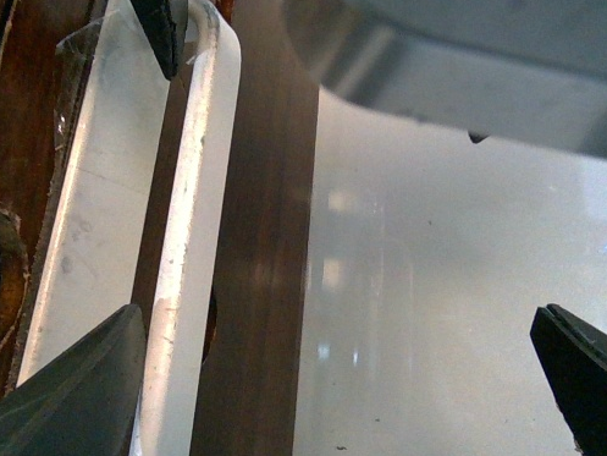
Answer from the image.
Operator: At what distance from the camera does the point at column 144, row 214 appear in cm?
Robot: approximately 13.9 cm
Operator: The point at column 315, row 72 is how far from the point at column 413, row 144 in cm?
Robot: approximately 22.5 cm
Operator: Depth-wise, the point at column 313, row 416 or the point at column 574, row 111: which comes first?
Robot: the point at column 574, row 111
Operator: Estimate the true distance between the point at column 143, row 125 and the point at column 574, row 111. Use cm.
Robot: approximately 11.4 cm
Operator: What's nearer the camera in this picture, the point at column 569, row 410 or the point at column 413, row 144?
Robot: the point at column 569, row 410
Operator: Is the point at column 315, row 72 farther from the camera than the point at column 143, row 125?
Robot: nope
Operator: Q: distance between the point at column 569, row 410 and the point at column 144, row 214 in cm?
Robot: approximately 11.2 cm
